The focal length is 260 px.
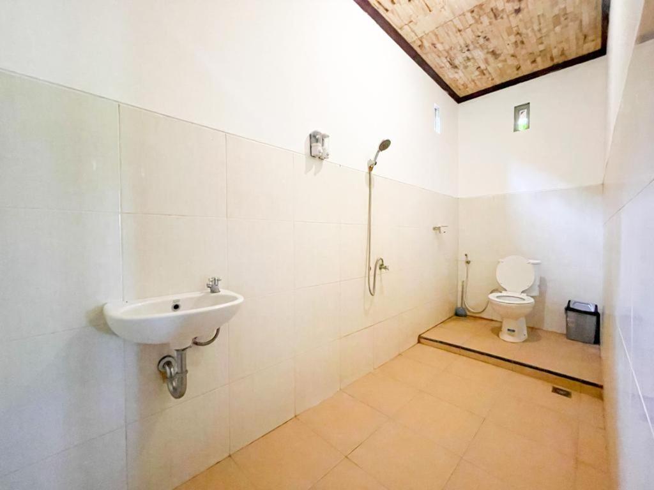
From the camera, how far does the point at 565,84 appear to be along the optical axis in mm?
2771

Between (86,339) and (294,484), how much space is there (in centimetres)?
109

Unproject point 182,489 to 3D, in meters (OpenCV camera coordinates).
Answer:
(-0.65, 1.10, 1.15)

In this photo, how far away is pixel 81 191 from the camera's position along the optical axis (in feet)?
3.08

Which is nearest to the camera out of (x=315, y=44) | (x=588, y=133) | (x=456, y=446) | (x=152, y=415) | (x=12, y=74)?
(x=12, y=74)

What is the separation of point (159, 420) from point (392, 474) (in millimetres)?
1107

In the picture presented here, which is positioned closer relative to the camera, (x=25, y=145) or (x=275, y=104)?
(x=25, y=145)

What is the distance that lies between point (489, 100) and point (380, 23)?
191cm

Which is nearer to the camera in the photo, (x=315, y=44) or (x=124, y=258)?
(x=124, y=258)

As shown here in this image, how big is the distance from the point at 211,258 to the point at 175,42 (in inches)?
38.5

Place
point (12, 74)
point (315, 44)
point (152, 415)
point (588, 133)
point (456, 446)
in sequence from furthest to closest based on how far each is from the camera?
point (588, 133) > point (315, 44) > point (456, 446) > point (152, 415) > point (12, 74)

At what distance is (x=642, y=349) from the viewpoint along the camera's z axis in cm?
52

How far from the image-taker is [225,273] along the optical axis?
1296mm

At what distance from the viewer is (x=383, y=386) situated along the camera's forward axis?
1.94 metres

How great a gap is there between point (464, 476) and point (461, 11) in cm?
318

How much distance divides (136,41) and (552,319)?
4.07 meters

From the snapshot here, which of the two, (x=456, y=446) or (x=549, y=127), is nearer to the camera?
(x=456, y=446)

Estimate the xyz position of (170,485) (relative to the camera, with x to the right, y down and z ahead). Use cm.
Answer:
(-70, 108, 114)

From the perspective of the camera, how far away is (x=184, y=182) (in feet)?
3.82

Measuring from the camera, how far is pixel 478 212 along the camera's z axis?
332 centimetres

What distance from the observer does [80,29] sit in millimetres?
930

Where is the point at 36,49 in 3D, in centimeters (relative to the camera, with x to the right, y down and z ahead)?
(-98, -66, 86)

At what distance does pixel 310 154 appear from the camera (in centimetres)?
166
